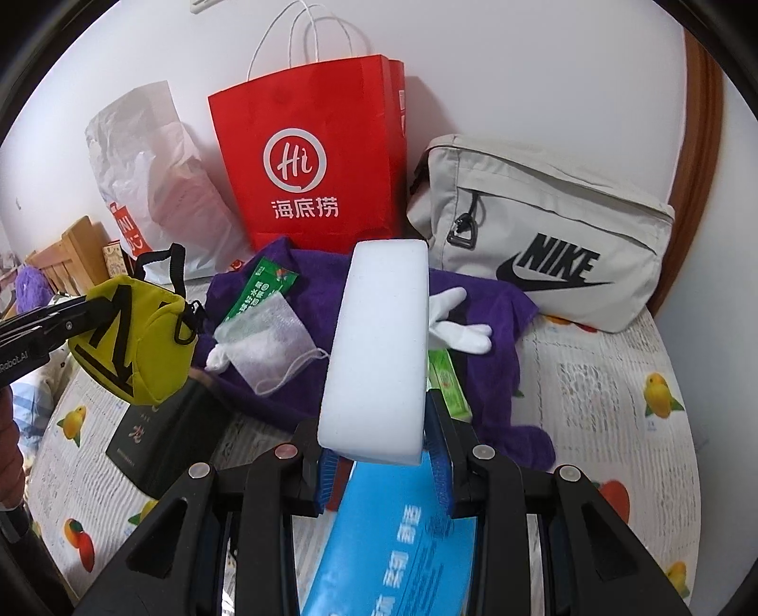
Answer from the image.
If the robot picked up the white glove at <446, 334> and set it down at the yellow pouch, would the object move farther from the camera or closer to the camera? closer
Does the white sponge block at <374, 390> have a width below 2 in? yes
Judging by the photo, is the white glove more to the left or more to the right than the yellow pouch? right
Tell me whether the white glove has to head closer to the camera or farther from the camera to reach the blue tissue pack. closer
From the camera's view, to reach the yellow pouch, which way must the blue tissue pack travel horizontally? left
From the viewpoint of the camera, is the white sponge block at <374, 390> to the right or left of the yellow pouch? right
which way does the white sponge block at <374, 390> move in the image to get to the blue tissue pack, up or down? down
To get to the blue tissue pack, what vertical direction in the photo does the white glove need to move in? down
